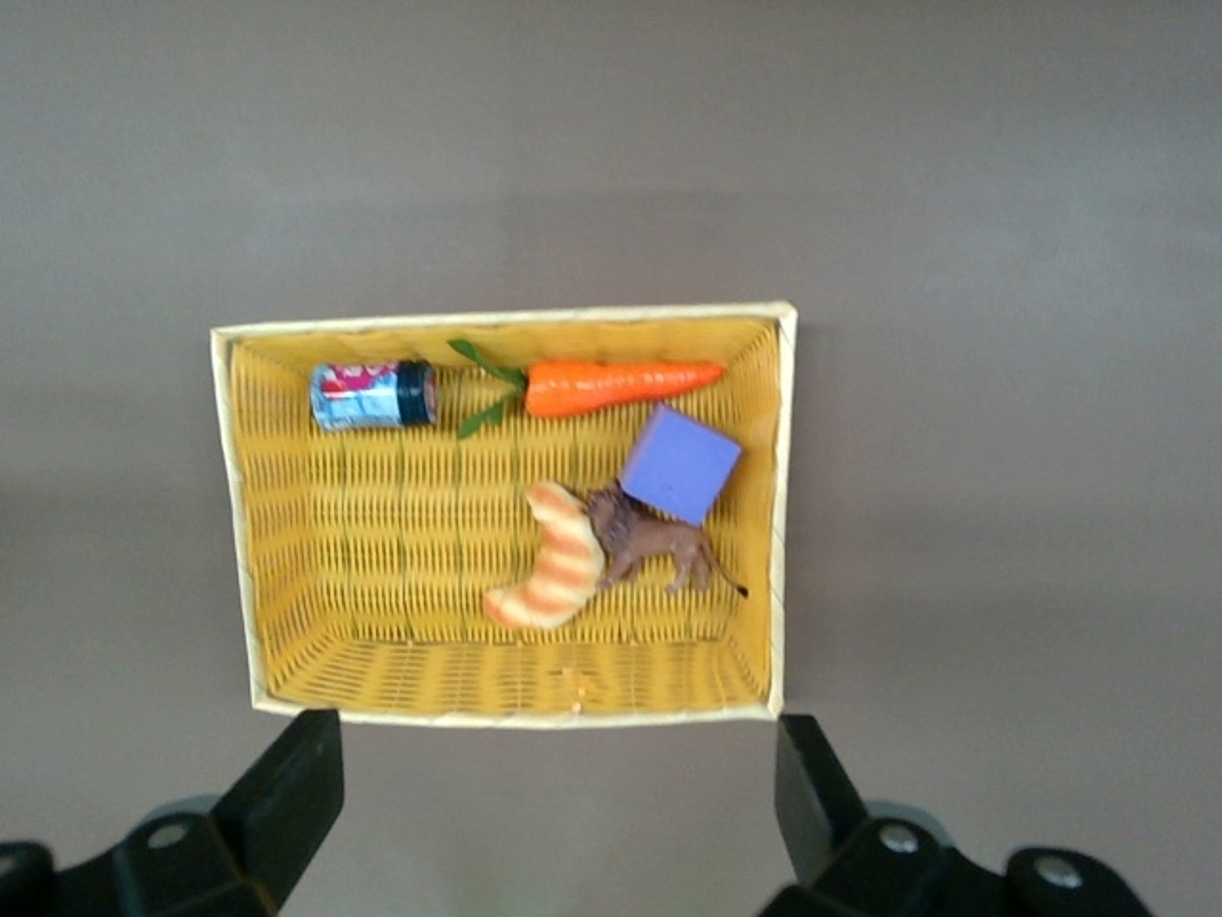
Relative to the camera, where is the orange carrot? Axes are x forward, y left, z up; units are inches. (20.6, -0.1, 2.1)
